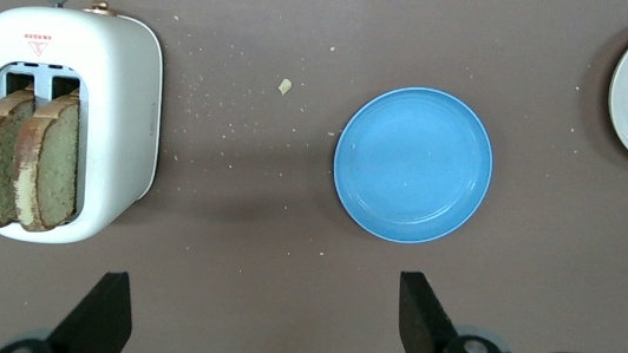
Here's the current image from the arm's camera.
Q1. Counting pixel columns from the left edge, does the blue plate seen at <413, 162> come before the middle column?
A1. No

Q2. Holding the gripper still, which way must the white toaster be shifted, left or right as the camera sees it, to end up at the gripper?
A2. Right

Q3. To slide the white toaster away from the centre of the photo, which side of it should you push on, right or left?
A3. Right

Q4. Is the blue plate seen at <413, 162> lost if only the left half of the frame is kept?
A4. Yes

